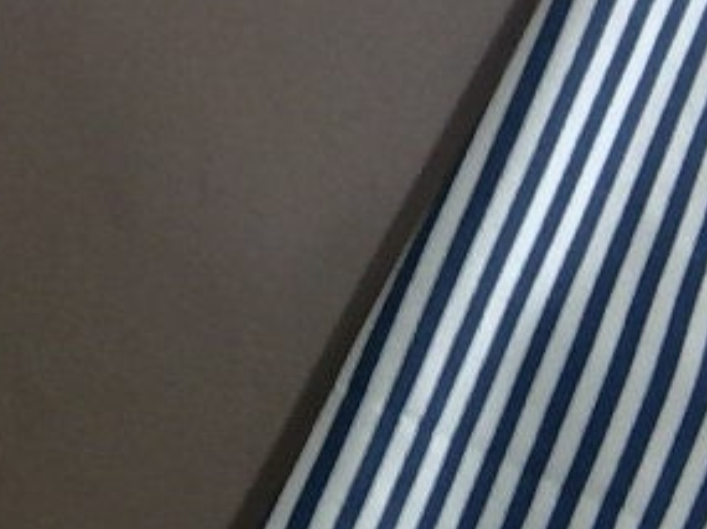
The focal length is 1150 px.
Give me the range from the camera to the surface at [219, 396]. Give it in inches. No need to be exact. about 7 in
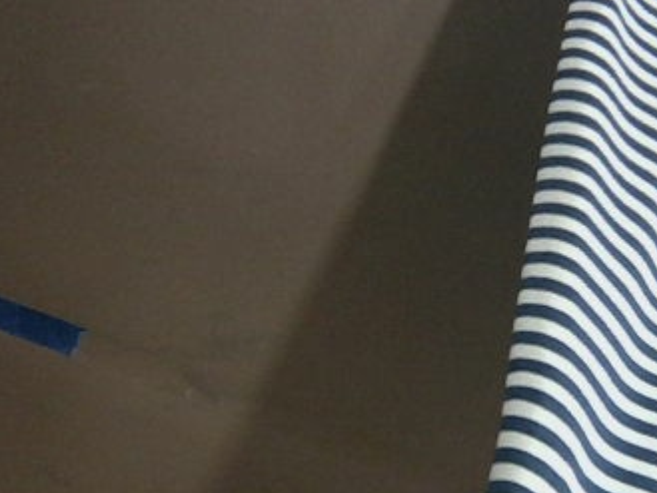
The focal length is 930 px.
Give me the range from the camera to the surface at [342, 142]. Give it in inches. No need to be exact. about 12 in
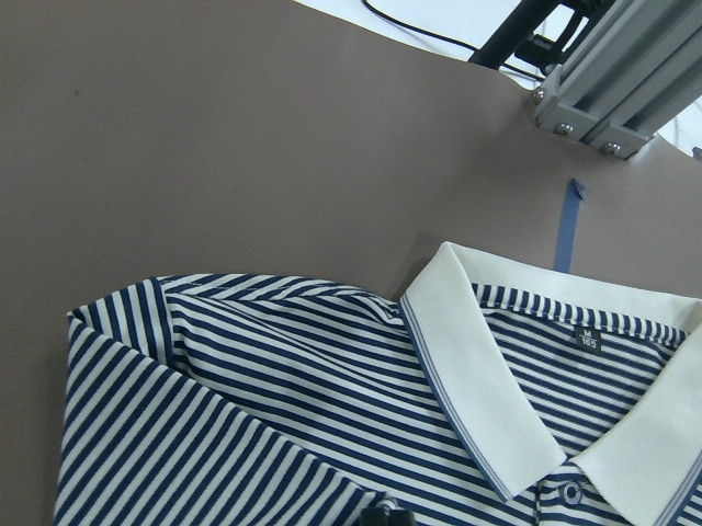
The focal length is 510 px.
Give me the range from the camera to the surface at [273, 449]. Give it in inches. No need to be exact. about 8 in
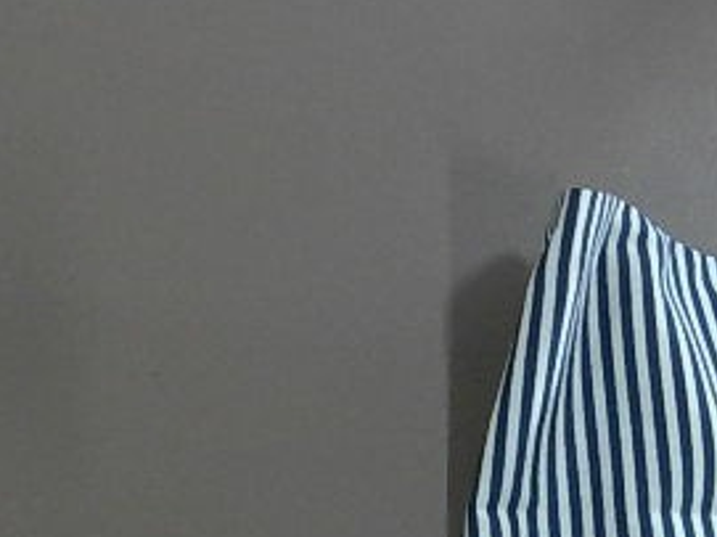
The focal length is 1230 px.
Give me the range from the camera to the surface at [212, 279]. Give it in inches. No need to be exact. about 13 in
